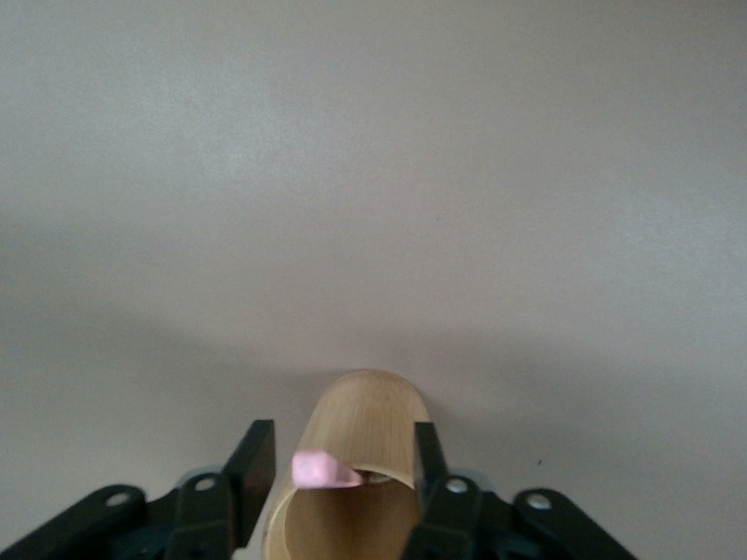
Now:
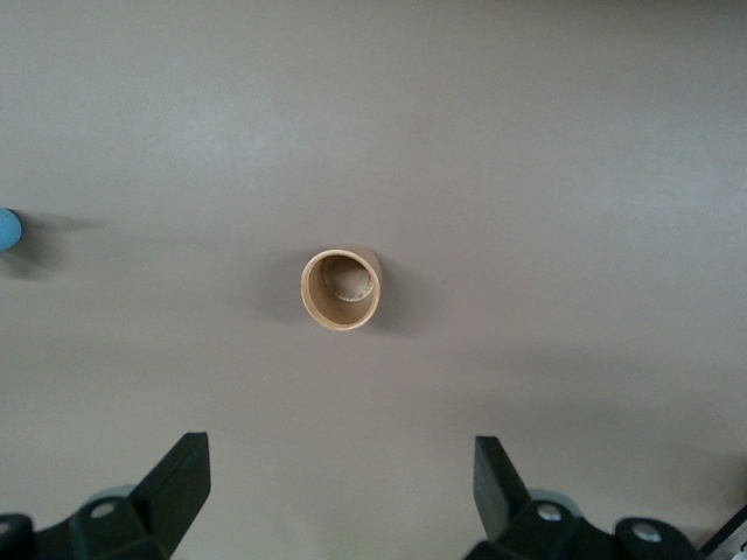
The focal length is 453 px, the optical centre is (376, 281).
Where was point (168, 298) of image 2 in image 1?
[23, 416]
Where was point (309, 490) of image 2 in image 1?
out of view
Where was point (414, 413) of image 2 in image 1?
out of view
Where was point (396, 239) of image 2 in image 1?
[464, 374]
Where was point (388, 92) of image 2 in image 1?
[492, 101]
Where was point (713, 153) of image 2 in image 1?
out of view
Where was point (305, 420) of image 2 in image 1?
out of view
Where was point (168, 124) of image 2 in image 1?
[64, 96]
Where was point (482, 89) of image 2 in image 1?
[670, 122]
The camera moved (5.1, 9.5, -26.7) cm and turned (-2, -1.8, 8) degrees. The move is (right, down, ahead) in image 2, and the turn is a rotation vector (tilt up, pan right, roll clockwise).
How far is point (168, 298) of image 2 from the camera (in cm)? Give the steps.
In image 1: (23, 416)
Lens distortion: small
Corrected for the turn = (23, 416) rotated by (2, 1.8, -8) degrees = (69, 441)
Shift in y = 441 - 298 = 143 px
Pixels from centre = 441 - 281 = 160 px
Depth = (focal length × move down - pixels from centre × move ahead) / shift = (453 × 9.5 - 160 × (-26.7)) / 143 = (4303.5 - (-4272)) / 143 = 8575.5 / 143 = 60.0 cm
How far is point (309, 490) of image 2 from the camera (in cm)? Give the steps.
In image 1: out of view, so can't triangulate
Estimated depth ≈ 62.6 cm
